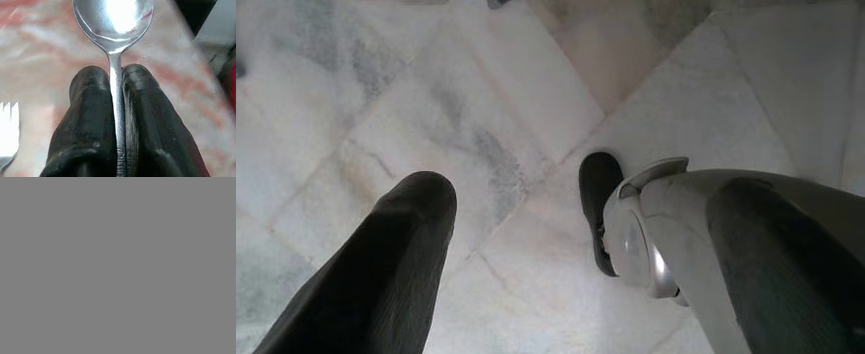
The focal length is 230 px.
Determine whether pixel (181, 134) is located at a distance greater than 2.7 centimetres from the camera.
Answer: Yes.
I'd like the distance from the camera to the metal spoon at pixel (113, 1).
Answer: The metal spoon at pixel (113, 1) sits about 11.5 centimetres away.
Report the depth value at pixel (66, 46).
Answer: Somewhere near 28.2 centimetres.
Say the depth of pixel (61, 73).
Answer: Approximately 25.0 centimetres.
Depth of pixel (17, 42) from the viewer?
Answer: I'd say 27.0 centimetres.
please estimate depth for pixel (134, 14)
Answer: Looks like 11.6 centimetres.
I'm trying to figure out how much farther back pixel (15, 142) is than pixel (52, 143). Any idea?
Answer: Roughly 11.2 centimetres.
